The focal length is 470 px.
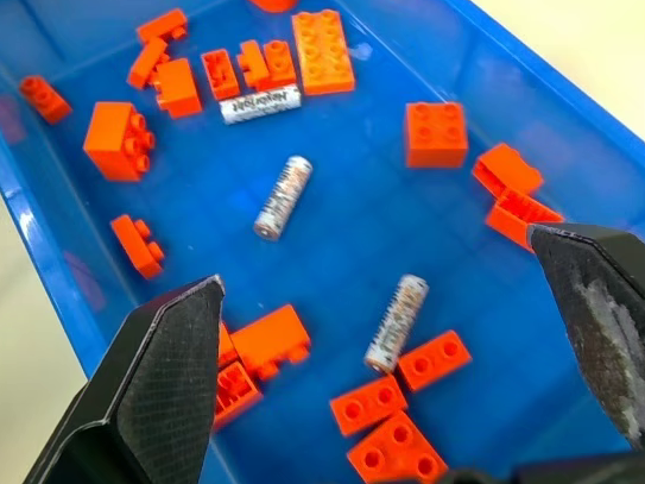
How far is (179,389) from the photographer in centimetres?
7.7

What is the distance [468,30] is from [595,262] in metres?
0.196

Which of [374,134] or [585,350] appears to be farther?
[374,134]

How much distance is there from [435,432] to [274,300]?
95 mm

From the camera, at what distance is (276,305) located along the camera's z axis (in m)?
0.228

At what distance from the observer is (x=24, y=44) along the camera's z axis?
0.267 metres

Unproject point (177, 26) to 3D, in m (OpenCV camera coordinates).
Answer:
(-0.090, -0.134, 0.292)

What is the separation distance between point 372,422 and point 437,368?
0.122 ft

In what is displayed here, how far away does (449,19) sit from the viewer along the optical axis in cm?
24.0

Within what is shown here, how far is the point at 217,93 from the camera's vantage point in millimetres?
272

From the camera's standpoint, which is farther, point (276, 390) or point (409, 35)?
point (409, 35)

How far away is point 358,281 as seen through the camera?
23.5 centimetres

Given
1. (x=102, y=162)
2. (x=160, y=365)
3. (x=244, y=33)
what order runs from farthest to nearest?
(x=244, y=33) > (x=102, y=162) > (x=160, y=365)

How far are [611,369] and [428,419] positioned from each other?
14.4 cm

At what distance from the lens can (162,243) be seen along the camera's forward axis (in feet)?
0.784

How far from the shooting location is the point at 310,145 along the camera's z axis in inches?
10.63

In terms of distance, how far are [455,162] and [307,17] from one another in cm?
13.4

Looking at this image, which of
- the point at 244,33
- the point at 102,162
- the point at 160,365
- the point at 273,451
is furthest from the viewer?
the point at 244,33

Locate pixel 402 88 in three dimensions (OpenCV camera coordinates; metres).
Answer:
(0.048, -0.093, 0.282)

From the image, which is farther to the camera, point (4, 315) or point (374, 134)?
point (374, 134)

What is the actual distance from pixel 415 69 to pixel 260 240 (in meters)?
0.139

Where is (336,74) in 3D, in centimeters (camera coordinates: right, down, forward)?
(0.9, -9.9, 27.6)

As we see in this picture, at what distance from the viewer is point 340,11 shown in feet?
0.995
